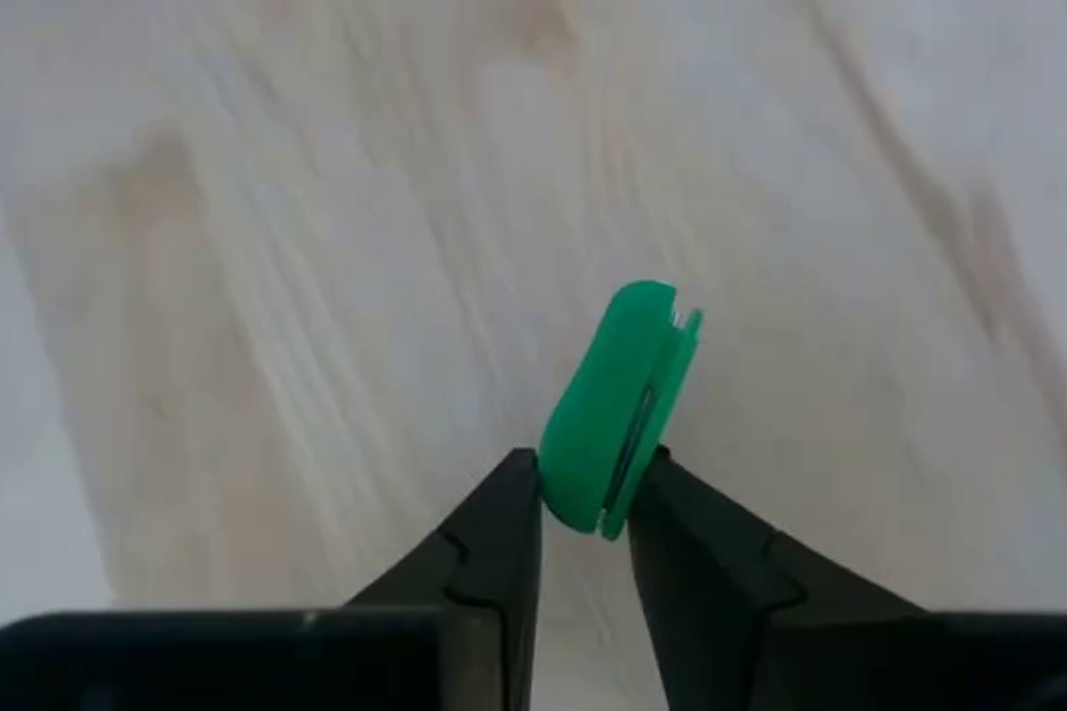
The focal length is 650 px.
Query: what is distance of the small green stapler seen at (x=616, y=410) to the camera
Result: approx. 9.3 centimeters
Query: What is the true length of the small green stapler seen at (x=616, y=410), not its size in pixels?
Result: approx. 3.8 centimeters
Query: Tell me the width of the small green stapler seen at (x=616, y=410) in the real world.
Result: approx. 1.5 centimeters
